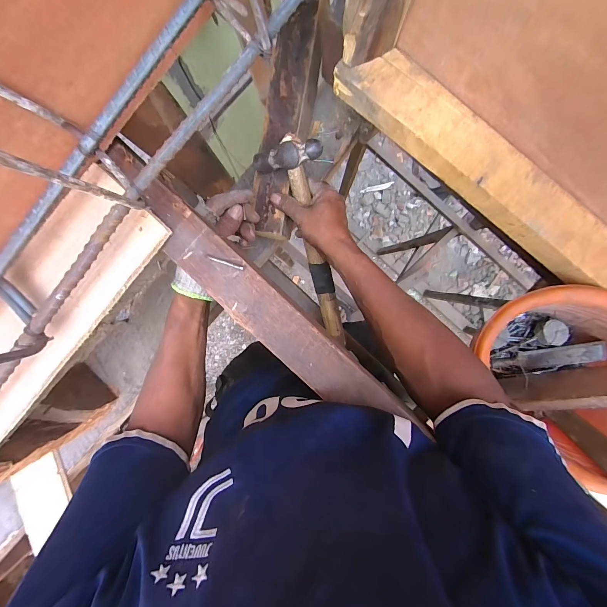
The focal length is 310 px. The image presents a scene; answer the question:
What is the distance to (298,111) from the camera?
1.434ft

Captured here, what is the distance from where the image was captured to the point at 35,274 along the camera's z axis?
11.80 inches

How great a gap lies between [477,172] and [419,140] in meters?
0.075

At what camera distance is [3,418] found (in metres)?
0.308

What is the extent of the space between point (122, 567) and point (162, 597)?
4.4 centimetres

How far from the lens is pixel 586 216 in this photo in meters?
0.345

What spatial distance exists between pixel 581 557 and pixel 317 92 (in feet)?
1.989

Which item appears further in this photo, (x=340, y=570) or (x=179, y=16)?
(x=179, y=16)

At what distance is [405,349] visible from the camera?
1.165 ft

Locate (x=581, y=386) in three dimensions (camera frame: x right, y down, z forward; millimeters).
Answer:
(346, 104, 383)

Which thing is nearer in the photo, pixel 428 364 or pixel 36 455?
pixel 428 364

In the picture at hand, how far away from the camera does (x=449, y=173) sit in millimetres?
365

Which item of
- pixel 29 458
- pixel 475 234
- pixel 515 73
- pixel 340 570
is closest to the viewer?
pixel 340 570

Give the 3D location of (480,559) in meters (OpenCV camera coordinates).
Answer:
(0.097, 0.140, 0.168)

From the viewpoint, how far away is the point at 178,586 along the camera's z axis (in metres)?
0.178

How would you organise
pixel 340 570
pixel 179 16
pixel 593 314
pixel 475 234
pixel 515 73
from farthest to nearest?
pixel 475 234
pixel 593 314
pixel 515 73
pixel 179 16
pixel 340 570

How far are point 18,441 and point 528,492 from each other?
577 mm

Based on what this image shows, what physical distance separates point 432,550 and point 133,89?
0.386m

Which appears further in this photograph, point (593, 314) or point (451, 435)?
point (593, 314)

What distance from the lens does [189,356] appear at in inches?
15.89

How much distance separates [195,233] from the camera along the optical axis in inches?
12.03

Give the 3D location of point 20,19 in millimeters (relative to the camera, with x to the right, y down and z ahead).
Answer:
(-175, -175, 190)

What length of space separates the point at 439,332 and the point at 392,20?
317 mm
